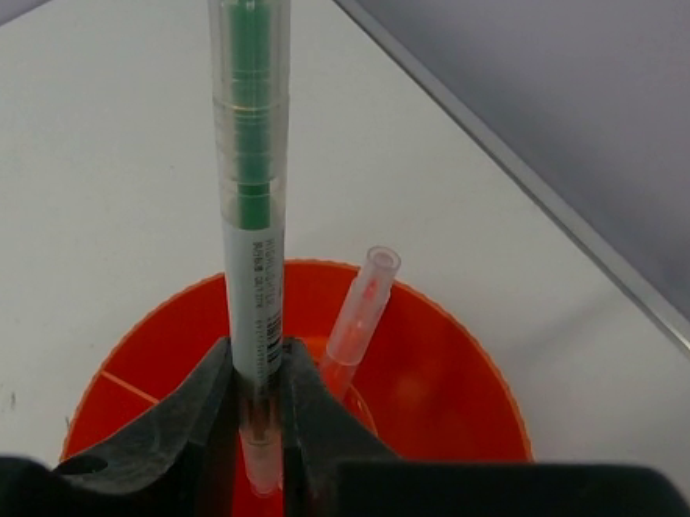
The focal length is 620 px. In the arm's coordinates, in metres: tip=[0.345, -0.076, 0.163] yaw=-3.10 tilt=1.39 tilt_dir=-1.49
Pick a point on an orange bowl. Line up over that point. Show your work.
Orange bowl: pixel (431, 394)
Spot straight below the gripper: (334, 477)
Gap right in the picture ≈ 0.043 m
Gap up in the picture ≈ 0.011 m
Picture right, in the arm's axes = (cos(yaw), sin(yaw)) = (cos(-3.10), sin(-3.10)) = (-0.999, -0.042)
Picture up, in the arm's axes = (-sin(yaw), cos(yaw)) = (0.042, -0.999)
Move = gap right × picture right + gap up × picture up = 0.043 × (-0.999, -0.042) + 0.011 × (0.042, -0.999) = (-0.042, -0.013) m
Goal = tip + move = (0.345, -0.076) + (-0.042, -0.013) = (0.303, -0.089) m
Length of the move = √((-0.042)² + (-0.013)²) = 0.044 m
Lined up before moving (within 0.02 m)? 0.044 ≥ 0.02, so no
